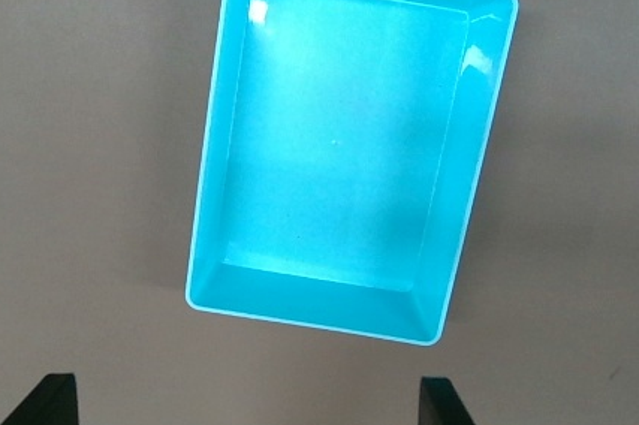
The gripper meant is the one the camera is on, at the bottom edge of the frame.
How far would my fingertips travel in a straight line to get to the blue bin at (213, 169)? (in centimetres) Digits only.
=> 40.4
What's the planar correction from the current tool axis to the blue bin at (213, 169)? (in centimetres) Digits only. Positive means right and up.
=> -5.9, 4.7
